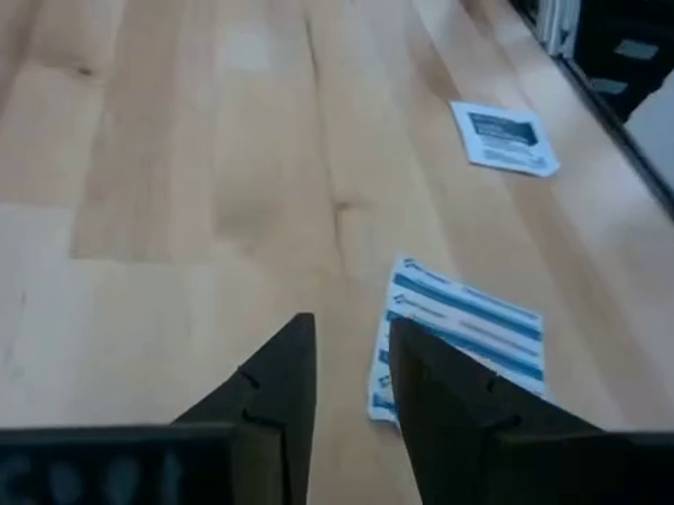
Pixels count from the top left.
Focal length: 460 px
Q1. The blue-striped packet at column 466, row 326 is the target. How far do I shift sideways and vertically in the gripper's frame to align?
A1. right: 4.3cm; down: 2.2cm

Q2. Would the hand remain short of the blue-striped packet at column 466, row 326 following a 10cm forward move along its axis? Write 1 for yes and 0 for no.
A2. 0

